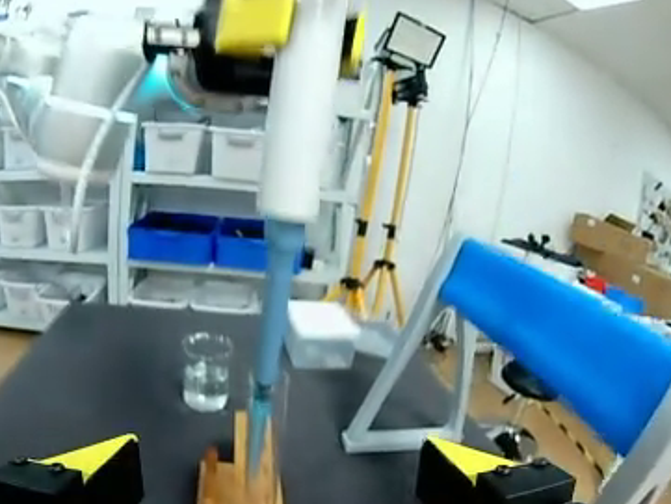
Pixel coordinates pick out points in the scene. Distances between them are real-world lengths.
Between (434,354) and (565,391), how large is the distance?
2509 millimetres

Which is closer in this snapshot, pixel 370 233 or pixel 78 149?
pixel 78 149

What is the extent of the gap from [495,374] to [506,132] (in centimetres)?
171.5

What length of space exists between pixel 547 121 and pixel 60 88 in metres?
3.274

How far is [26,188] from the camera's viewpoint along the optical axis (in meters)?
1.882

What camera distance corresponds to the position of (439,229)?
8.760 ft

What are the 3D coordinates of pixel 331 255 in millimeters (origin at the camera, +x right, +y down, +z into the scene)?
(-21, 20, 2250)

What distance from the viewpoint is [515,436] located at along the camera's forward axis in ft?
5.498

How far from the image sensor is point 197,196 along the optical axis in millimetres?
2252

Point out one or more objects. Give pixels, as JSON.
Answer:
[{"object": "beaker", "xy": [205, 369]}]

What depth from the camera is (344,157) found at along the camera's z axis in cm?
229.0

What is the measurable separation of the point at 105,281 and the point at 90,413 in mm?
1766

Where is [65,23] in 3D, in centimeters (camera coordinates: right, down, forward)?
(-126.0, -121.5, 136.8)

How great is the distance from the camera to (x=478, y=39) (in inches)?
96.16

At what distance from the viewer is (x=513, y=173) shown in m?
2.745

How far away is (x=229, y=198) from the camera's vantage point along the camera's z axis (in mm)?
2304

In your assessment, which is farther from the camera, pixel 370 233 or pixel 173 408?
pixel 370 233

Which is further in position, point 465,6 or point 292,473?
point 465,6
